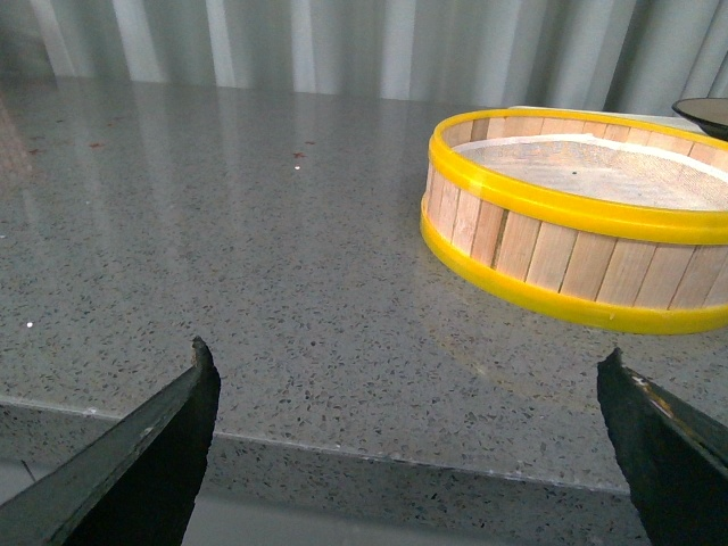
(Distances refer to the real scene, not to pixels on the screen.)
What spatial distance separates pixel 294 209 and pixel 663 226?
245 mm

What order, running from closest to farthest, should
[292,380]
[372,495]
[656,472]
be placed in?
[656,472] < [372,495] < [292,380]

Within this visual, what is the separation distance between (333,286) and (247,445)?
4.36 inches

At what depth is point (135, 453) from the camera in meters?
0.069

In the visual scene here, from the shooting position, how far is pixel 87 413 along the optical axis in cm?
17.8

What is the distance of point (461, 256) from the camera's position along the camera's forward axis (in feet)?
0.876

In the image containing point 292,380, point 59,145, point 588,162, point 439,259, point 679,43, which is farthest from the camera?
point 679,43

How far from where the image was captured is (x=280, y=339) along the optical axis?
0.717 feet

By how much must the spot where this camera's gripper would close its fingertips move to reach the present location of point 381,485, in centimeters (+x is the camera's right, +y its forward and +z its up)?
(-0.2, 7.0, -5.6)

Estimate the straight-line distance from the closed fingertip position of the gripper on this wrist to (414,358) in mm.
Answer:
111

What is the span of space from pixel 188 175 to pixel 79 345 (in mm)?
238

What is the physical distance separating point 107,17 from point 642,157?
85.1 centimetres

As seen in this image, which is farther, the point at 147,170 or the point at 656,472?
the point at 147,170

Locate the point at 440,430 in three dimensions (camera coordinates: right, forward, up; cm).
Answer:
(3.0, 17.6, -5.9)

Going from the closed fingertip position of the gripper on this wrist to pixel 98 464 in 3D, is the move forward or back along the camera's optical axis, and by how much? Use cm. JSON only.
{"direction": "back", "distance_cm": 3.5}

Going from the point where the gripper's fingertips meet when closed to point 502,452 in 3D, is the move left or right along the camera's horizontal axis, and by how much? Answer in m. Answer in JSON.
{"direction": "right", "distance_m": 0.043}

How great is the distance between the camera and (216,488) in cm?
18.6

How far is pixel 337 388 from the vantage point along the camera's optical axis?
19.3 centimetres

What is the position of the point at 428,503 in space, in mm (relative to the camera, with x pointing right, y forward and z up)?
(25, 172, -85)

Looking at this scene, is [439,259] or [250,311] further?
[439,259]

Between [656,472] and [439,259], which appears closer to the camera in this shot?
[656,472]

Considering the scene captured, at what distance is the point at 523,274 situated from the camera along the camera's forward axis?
0.242 meters

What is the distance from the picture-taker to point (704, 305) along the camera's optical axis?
226mm

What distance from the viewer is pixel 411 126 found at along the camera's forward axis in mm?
636

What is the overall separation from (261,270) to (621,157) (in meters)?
0.314

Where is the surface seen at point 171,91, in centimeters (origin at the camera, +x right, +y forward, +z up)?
(-34.0, 79.5, 33.2)

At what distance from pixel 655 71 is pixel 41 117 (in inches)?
34.60
